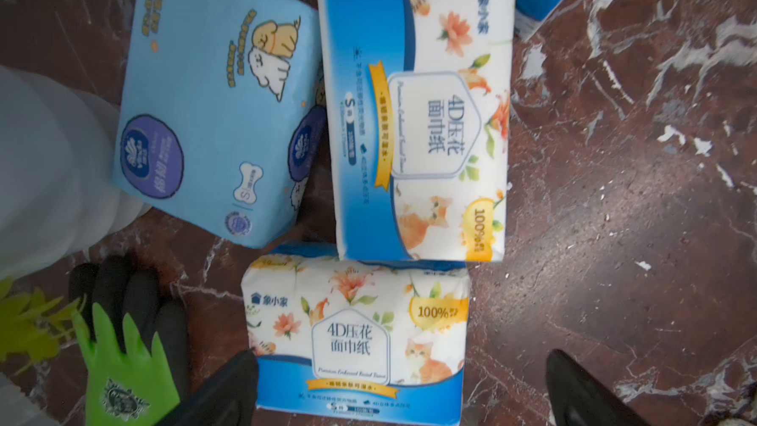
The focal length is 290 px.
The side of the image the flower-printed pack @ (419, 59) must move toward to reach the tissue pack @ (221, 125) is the left.
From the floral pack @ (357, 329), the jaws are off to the right as seen in the photo.
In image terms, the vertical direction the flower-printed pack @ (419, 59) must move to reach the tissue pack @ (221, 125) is down.
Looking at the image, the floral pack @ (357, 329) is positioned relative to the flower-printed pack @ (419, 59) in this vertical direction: down.
